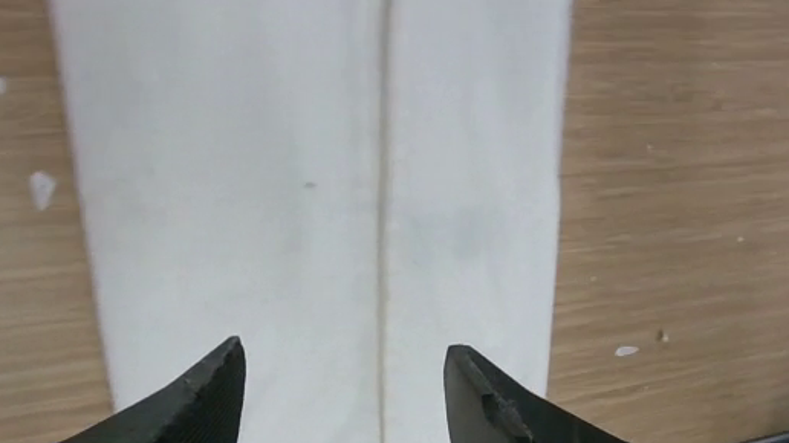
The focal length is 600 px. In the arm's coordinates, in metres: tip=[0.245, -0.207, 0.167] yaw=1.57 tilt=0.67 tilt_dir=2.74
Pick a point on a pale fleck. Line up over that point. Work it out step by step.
Pale fleck: at (43, 184)
Going straight down, the gripper lands at: (257, 235)
Offset right in the image ≈ -0.091 m
Offset up in the image ≈ 0.027 m
Image right, in the arm's axes = (cos(yaw), sin(yaw)) = (cos(1.57), sin(1.57)) = (0.001, 1.000)
Image up, in the arm's axes = (-sin(yaw), cos(yaw)) = (-1.000, 0.001)
Move = offset right × image right + offset up × image up = -0.091 × (0.001, 1.000) + 0.027 × (-1.000, 0.001) = (-0.027, -0.091) m
New position = tip + move = (0.245, -0.207) + (-0.027, -0.091) = (0.218, -0.298) m
Distance to move = √((-0.027)² + (-0.091)²) = 0.095 m
Already lined up (within 0.02 m)? 0.095 ≥ 0.02, so no
